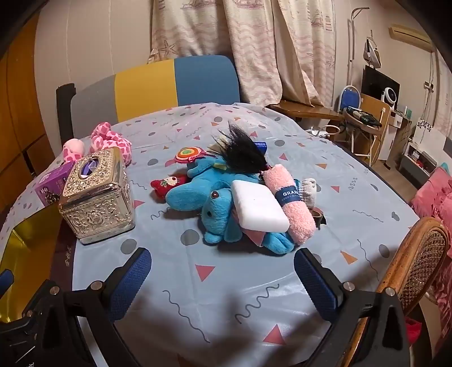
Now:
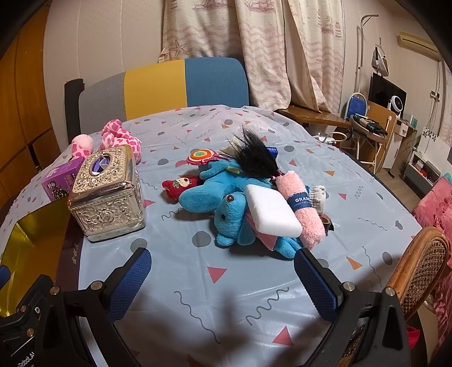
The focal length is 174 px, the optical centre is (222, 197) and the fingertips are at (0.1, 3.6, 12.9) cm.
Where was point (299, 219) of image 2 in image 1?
[288, 213]
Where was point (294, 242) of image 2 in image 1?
[283, 237]
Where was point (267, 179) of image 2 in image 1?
[255, 174]
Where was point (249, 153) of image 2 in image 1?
[236, 149]
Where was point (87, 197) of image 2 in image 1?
[77, 200]
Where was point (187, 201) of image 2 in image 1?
[173, 199]
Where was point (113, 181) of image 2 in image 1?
[100, 183]
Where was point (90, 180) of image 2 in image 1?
[79, 183]
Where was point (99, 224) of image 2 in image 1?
[89, 227]
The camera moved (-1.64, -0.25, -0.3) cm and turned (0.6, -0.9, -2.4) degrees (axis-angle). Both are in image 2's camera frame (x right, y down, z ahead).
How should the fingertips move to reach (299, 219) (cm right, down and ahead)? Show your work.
In image 1: (288, 213)
Lens distortion: small
With the camera's turn undone = (288, 213) rotated by (-0.6, 0.9, 2.4) degrees = (290, 218)
Shift in x = 290 − 299 = -9 px, too small to triangulate
Estimated depth ≈ 22.0 cm
Right of the camera ≈ 10.7 cm
Down from the camera ≈ 3.1 cm
Offset = (right, down, depth) − fingertips = (10.7, 3.1, 22.0) − (0.1, 3.6, 12.9) = (10.6, -0.5, 9.1) cm
Is that point where the fingertips would close? no
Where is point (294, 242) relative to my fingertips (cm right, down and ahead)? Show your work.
In image 1: (283, 237)
Lens distortion: too large to triangulate
Estimated depth ≈ 21.9 cm
Right of the camera ≈ 10.0 cm
Down from the camera ≈ 6.2 cm
Offset = (right, down, depth) − fingertips = (10.0, 6.2, 21.9) − (0.1, 3.6, 12.9) = (9.9, 2.6, 9.0) cm
Is that point where the fingertips would close? no
